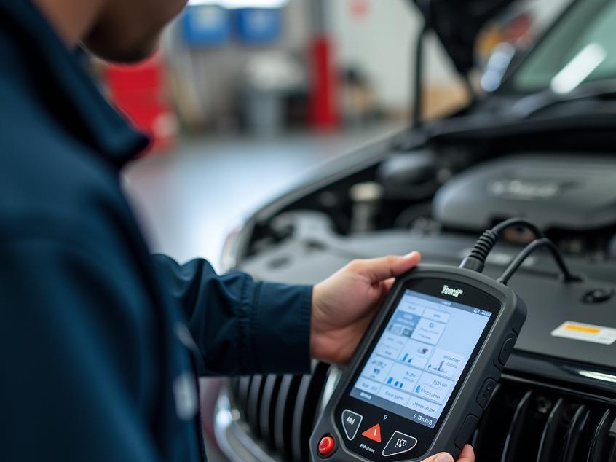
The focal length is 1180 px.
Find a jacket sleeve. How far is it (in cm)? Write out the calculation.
Location: (241, 319)
Edge pixels: (153, 258), (309, 356)
Size in pixels = √((309 − 153)² + (356 − 258)²) = 184 px
Real size ≈ 21.0 cm
Distance from the camera = focal length × real size / size in pixels = 1180 × 21.0 / 184 = 134.7 cm
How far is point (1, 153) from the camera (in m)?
0.84
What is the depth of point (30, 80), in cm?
87.9
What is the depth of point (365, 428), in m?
1.26
